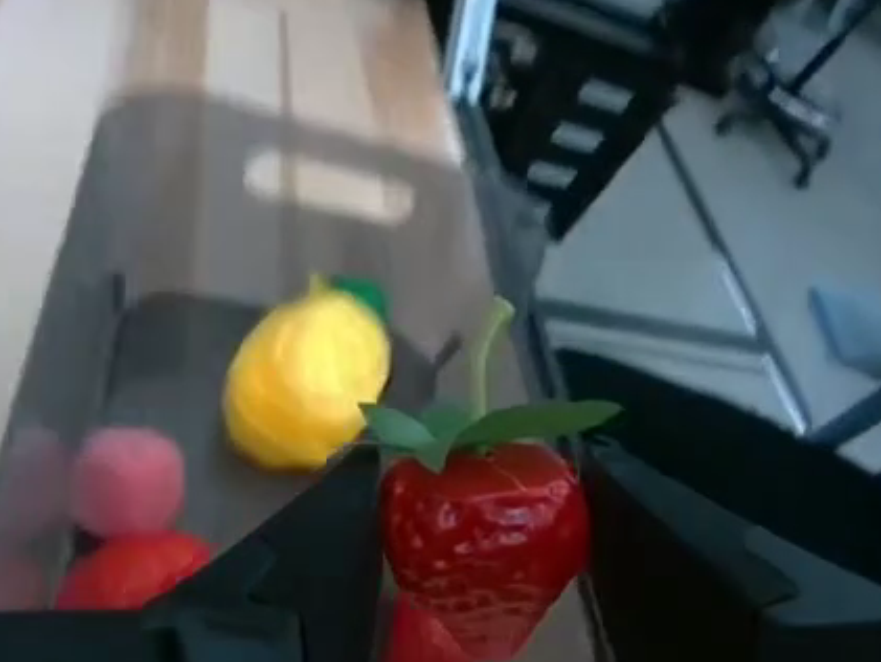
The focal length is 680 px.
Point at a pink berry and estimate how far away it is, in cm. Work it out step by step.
Position in the image: (128, 487)
Edges: (74, 482), (183, 482)
Apparent size = 183 - 74 = 109 px
Real size ≈ 2.8 cm
Depth = focal length · real size / apparent size = 680 · 2.8 / 109 = 17.5 cm
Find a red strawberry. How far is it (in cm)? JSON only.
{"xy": [425, 660], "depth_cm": 18.5}
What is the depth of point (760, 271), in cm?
241.7
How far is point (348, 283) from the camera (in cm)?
23.9
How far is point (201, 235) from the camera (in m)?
0.245
